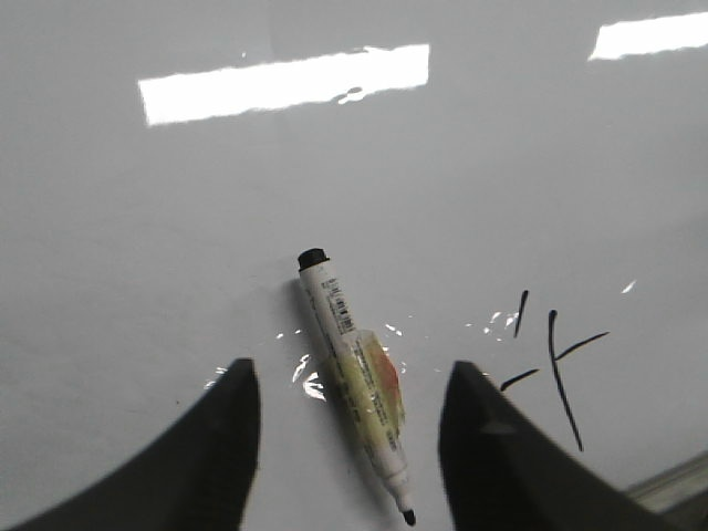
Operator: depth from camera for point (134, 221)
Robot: 24.8 cm.
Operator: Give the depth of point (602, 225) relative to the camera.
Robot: 31.1 cm.
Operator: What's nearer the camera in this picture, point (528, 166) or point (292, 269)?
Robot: Point (292, 269).
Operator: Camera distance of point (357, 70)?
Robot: 29.4 cm.
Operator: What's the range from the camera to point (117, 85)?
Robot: 25.6 cm.
